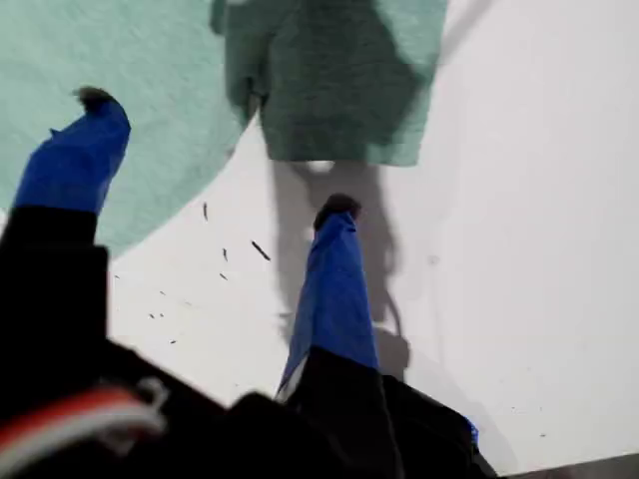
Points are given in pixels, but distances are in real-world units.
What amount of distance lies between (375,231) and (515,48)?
0.373ft

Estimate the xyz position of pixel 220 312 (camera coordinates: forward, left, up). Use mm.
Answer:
(344, 68, -52)

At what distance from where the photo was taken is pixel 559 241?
0.846ft

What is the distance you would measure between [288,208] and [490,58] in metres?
0.131

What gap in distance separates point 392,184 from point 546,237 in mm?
84

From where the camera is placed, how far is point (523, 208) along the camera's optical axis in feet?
0.827

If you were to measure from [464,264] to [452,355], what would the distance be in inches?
2.70

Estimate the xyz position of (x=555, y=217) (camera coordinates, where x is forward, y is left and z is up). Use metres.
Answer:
(0.251, -0.122, 0.012)

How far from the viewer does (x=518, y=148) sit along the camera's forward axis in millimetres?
237

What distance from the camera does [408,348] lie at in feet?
1.039

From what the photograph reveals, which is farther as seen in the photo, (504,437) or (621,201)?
(504,437)

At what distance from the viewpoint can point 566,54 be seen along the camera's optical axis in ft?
0.701

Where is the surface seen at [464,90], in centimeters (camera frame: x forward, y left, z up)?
(22.7, -6.8, 6.9)

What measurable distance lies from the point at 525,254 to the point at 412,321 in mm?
78

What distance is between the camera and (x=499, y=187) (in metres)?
0.249

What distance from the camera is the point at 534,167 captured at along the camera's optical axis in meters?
0.240

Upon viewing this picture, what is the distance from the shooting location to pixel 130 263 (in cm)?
34.1

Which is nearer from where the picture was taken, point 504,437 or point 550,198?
point 550,198

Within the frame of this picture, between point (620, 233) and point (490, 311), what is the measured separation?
79 millimetres

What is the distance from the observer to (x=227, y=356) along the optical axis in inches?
14.41
